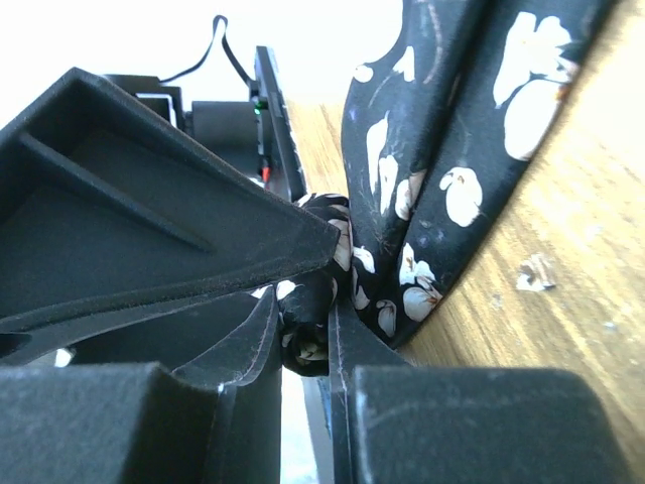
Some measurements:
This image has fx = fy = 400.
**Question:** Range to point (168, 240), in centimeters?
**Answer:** About 9.7 cm from the camera.

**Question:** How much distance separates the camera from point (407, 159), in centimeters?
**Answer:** 8.9 cm from the camera.

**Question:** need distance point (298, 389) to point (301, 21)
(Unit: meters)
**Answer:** I'd say 0.249 m.

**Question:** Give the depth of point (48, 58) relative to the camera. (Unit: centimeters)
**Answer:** Looks like 50.4 cm.

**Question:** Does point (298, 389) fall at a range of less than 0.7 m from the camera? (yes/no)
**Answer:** yes

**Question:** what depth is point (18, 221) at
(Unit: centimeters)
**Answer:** Maybe 8.8 cm.

